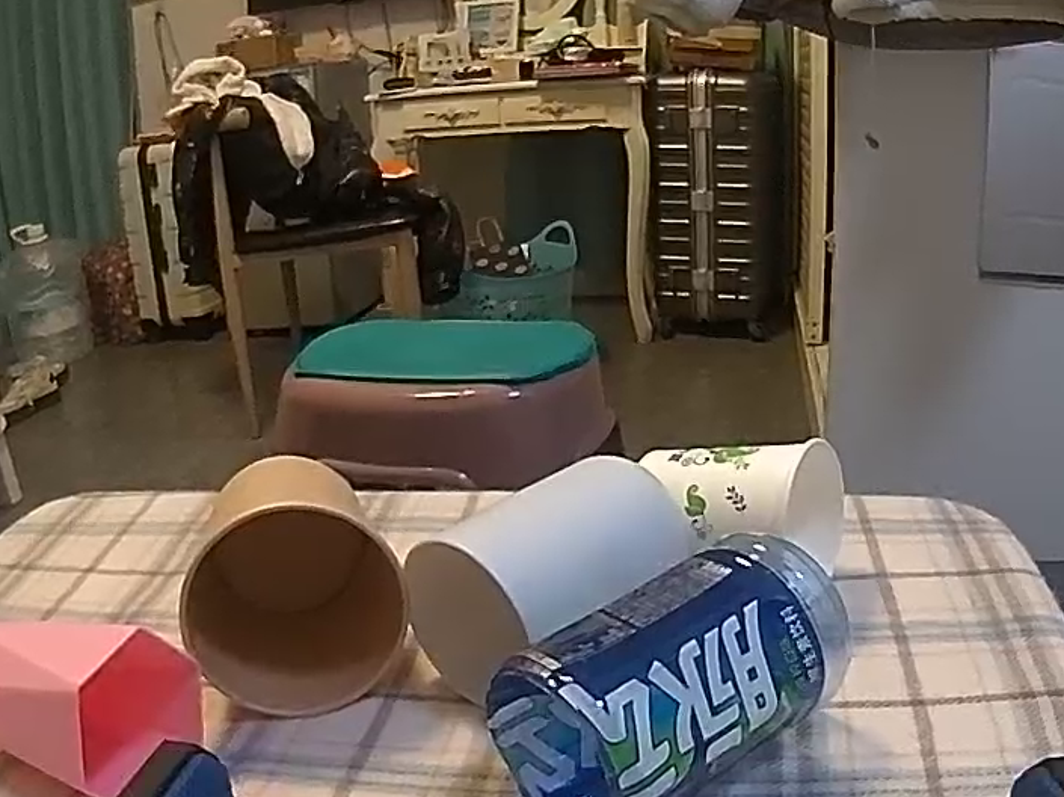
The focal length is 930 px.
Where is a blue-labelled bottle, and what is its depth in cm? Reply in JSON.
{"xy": [621, 714], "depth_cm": 25.0}
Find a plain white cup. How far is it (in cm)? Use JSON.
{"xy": [528, 565], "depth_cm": 32.5}
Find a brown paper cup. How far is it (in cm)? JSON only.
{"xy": [293, 600], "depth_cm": 40.0}
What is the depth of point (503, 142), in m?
2.488
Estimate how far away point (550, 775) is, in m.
0.274
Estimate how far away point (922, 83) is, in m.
1.090
